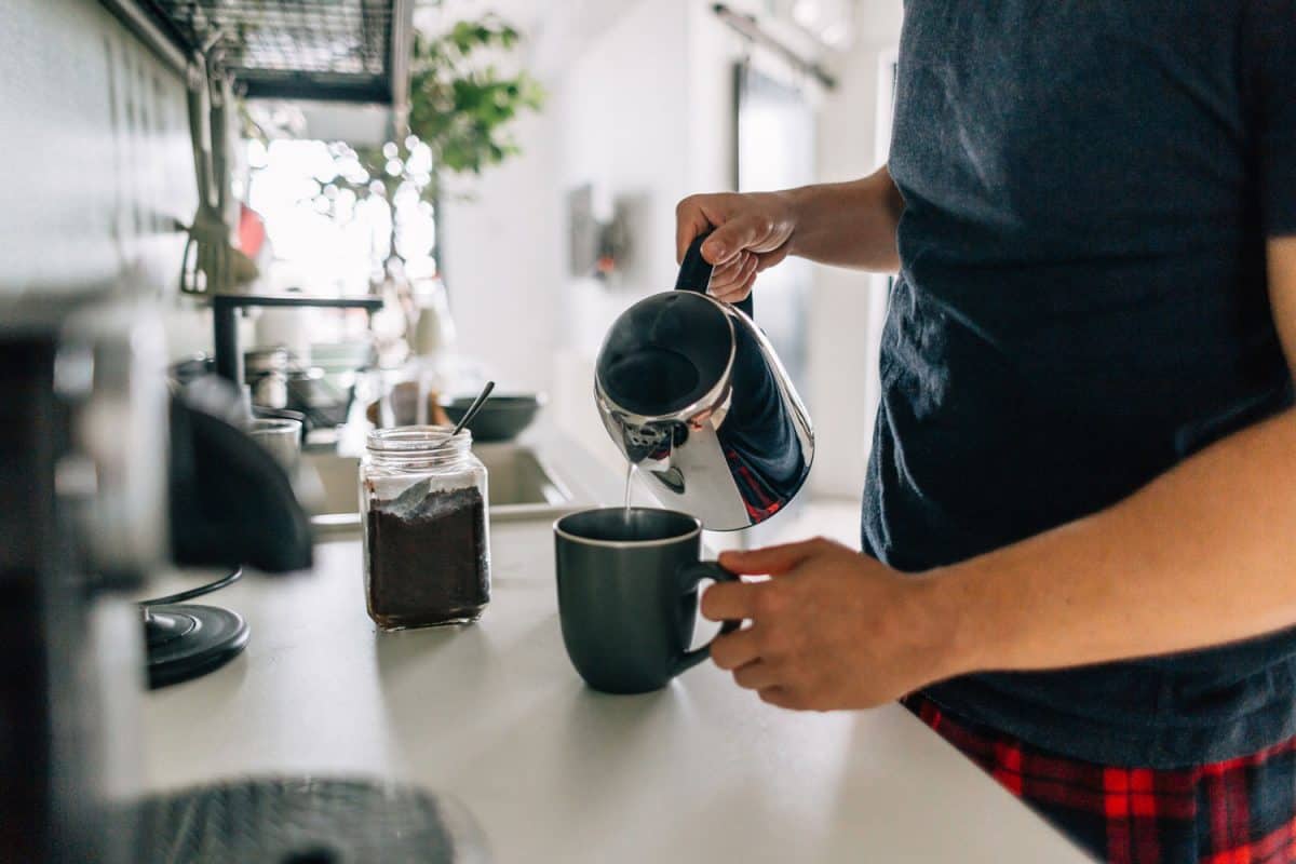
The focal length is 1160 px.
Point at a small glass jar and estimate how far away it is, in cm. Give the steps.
Location: (422, 527)
Opposite edges: (417, 427), (430, 625)
Size in the image = sqrt((430 - 417)^2 + (625 - 427)^2) = 198 px
Real size: about 13.5 cm
Distance from the camera = focal length * real size / size in the image = 1160 * 13.5 / 198 = 79.1 cm
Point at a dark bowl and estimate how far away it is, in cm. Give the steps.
Location: (497, 416)
Opposite edges: (449, 419), (538, 410)
Size in the image = sqrt((538 - 449)^2 + (419 - 410)^2) = 89 px
Real size: about 11.5 cm
Distance from the camera = focal length * real size / size in the image = 1160 * 11.5 / 89 = 149.9 cm
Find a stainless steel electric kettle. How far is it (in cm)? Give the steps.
Location: (704, 403)
Opposite edges: (649, 297), (764, 520)
Size in the image = sqrt((764 - 649)^2 + (520 - 297)^2) = 251 px
Real size: about 15.3 cm
Distance from the camera = focal length * real size / size in the image = 1160 * 15.3 / 251 = 70.7 cm
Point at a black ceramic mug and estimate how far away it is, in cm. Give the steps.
Location: (631, 595)
Opposite edges: (624, 508), (637, 692)
Size in the image = sqrt((637 - 624)^2 + (692 - 508)^2) = 184 px
Real size: about 10.6 cm
Distance from the camera = focal length * real size / size in the image = 1160 * 10.6 / 184 = 66.8 cm
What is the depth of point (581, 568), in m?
0.665
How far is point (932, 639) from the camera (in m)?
0.556
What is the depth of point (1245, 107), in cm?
62.9
